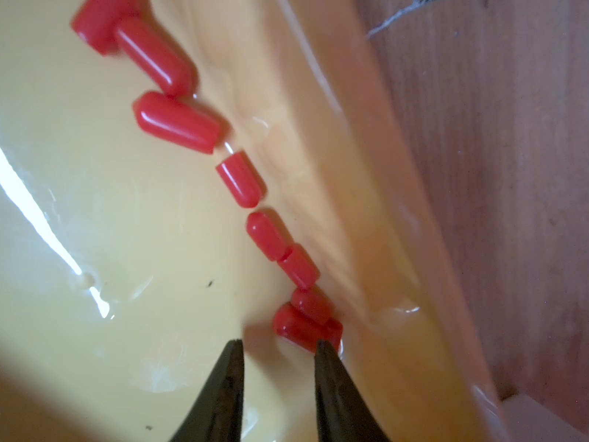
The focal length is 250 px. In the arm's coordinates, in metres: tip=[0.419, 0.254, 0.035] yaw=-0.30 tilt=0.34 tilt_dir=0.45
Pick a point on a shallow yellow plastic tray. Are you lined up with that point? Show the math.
Shallow yellow plastic tray: pixel (54, 229)
Spot straight below the gripper: (281, 340)
Error right in the picture ≈ -0.076 m
Error up in the picture ≈ 0.048 m
Picture right, in the arm's axes = (cos(yaw), sin(yaw)) = (cos(-0.30), sin(-0.30)) = (0.955, -0.296)
Picture up, in the arm's axes = (-sin(yaw), cos(yaw)) = (0.296, 0.955)
Move = error right × picture right + error up × picture up = -0.076 × (0.955, -0.296) + 0.048 × (0.296, 0.955) = (-0.058, 0.068) m
Target = tip + move = (0.419, 0.254) + (-0.058, 0.068) = (0.361, 0.322) m
Length of the move = √((-0.058)² + 0.068²) = 0.089 m
Lined up (within 0.02 m)? 0.089 ≥ 0.02, so no
